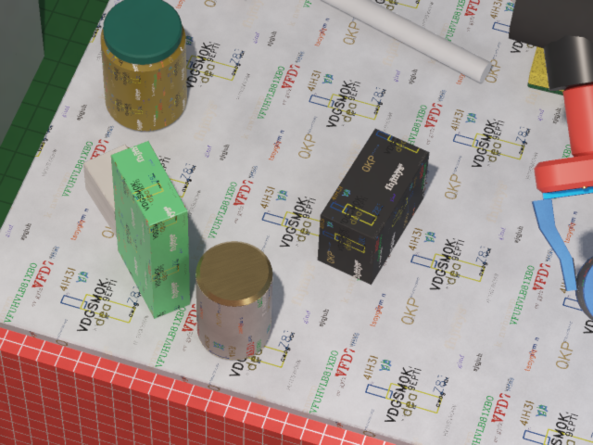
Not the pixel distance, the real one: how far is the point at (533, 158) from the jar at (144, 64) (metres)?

About 0.43 m.

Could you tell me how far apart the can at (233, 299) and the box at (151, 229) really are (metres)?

I'd say 0.10 m.

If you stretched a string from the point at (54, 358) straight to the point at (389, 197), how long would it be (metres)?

0.51 m

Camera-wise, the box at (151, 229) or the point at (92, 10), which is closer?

That's the box at (151, 229).

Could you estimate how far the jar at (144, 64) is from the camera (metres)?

Looks like 2.29 m.

